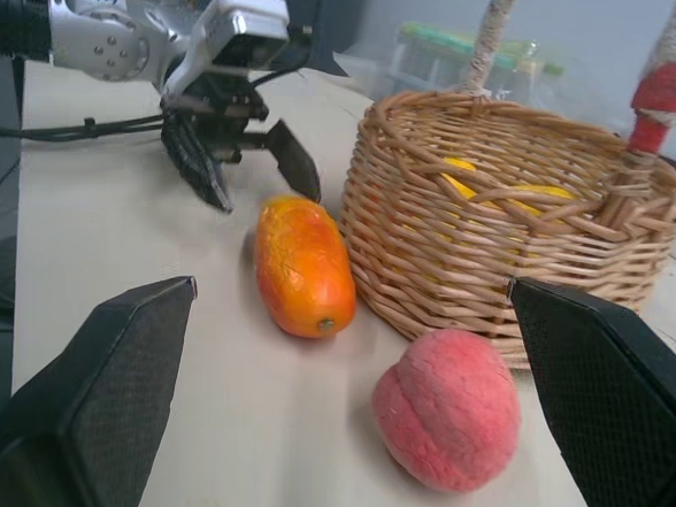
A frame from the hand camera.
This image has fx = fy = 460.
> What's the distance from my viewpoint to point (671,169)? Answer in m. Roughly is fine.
Close to 0.27 metres.
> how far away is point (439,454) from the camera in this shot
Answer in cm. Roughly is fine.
Depth: 18 centimetres.
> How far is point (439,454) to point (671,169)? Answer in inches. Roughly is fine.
That's roughly 9 inches.
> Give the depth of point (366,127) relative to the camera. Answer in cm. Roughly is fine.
I'd estimate 27 centimetres.
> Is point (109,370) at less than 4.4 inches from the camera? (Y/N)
Y.
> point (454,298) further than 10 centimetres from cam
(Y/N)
Y.
